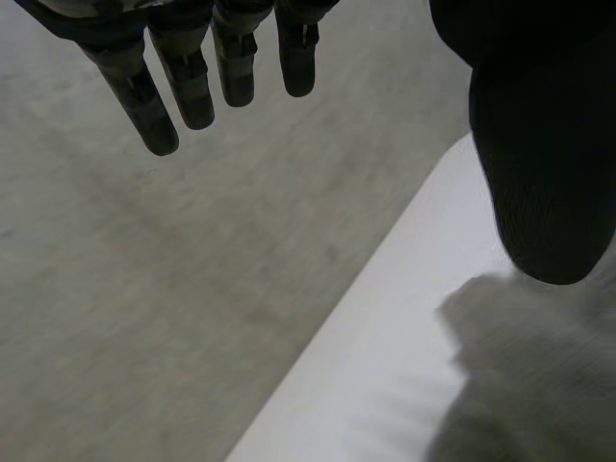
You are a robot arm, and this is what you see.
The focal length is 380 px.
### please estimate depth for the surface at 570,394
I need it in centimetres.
22.2 cm.

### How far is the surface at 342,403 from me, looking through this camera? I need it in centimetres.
About 42.7 cm.

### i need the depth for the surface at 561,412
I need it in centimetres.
I'd say 21.9 cm.

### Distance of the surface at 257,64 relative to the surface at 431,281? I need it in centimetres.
Straight line: 58.9 cm.

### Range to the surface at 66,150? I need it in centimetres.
About 62.6 cm.

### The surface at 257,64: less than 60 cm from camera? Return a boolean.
false

